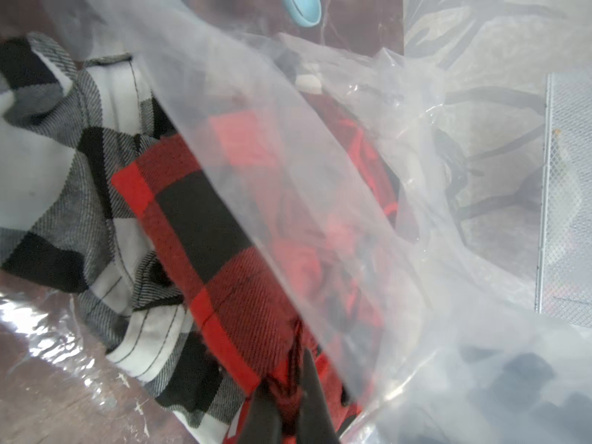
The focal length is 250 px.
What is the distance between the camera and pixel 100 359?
14.7cm

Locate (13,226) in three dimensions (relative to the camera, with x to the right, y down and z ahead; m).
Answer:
(-0.123, 0.002, 0.105)

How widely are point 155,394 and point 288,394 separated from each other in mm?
99

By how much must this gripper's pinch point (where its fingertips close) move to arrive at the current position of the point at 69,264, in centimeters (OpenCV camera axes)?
(-10.2, -3.1, 1.6)

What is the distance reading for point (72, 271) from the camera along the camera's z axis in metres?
0.112

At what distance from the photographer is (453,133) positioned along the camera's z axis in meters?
0.540

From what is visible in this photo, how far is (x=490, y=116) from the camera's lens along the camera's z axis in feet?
1.628

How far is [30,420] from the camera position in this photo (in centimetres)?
12.6

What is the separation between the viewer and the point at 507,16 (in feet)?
1.502

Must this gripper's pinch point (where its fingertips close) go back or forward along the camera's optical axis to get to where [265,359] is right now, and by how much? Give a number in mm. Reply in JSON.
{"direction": "back", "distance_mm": 18}

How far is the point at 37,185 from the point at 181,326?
0.297 feet

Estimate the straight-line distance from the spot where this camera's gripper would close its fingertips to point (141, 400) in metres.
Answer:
0.137

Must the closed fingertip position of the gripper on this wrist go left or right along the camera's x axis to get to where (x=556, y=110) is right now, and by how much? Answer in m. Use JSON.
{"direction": "right", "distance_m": 0.376}

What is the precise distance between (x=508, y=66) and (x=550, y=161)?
0.212m

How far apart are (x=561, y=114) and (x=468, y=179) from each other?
182 millimetres

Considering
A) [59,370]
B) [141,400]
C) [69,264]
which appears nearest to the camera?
[69,264]

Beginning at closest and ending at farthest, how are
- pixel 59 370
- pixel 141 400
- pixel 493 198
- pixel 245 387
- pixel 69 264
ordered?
pixel 245 387 → pixel 69 264 → pixel 59 370 → pixel 141 400 → pixel 493 198

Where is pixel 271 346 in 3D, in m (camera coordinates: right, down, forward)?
(-0.008, 0.037, 0.080)

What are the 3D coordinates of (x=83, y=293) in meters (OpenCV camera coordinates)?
(-0.098, 0.031, 0.112)

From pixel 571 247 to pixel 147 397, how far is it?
582 mm

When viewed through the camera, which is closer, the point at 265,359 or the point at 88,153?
the point at 265,359

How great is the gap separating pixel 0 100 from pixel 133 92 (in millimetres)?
52

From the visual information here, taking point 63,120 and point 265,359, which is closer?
point 265,359

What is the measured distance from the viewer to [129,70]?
13.2 centimetres

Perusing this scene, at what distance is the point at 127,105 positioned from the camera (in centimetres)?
13.2

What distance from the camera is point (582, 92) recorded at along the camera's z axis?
368 mm

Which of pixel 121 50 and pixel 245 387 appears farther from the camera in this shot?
pixel 121 50
